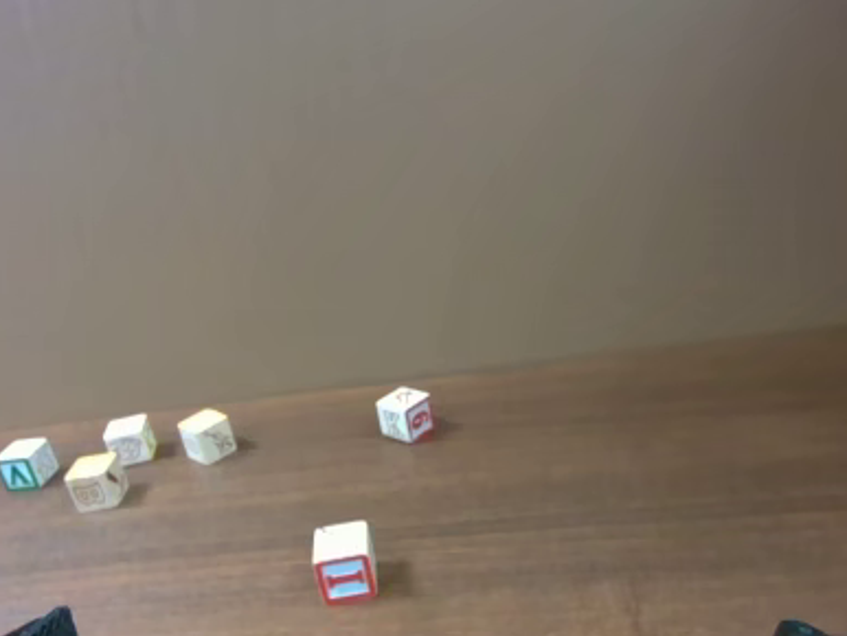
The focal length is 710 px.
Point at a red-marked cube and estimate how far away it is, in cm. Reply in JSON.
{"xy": [343, 547], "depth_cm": 38.4}
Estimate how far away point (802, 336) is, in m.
0.60
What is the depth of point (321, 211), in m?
0.58
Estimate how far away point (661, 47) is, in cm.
52.5
